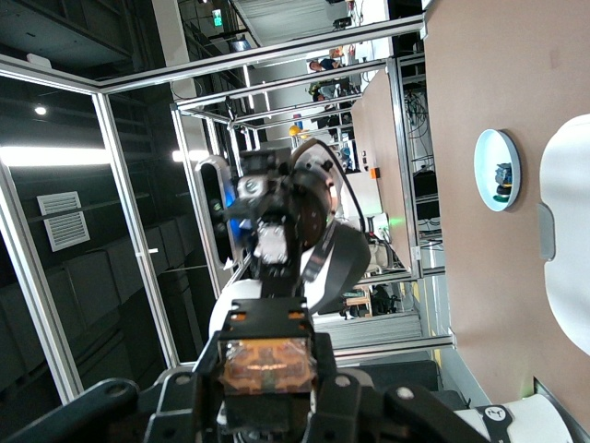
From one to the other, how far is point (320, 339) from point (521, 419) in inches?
30.15

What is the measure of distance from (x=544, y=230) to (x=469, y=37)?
0.652 meters

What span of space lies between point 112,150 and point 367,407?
4.742 feet

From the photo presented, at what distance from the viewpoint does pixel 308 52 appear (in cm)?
125.5

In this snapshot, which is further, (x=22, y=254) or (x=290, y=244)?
(x=22, y=254)

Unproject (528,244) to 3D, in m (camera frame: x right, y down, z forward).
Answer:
(0.472, 0.043, 0.722)

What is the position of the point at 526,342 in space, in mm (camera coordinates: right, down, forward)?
(513, 268, 789)

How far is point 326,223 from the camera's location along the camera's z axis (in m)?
0.353

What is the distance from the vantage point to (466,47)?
2.846 ft

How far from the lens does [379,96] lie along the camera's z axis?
7.172ft

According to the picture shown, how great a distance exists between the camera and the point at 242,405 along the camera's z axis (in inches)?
5.27

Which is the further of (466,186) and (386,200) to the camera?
(386,200)

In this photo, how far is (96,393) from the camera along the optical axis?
0.353 feet

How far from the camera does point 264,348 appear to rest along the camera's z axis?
5.22 inches

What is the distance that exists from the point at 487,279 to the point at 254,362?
0.987 metres

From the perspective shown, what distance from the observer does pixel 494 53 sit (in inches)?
29.04

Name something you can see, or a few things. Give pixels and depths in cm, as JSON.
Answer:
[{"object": "orange switch", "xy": [375, 173], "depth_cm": 265.6}]

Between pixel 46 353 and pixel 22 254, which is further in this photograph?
pixel 46 353
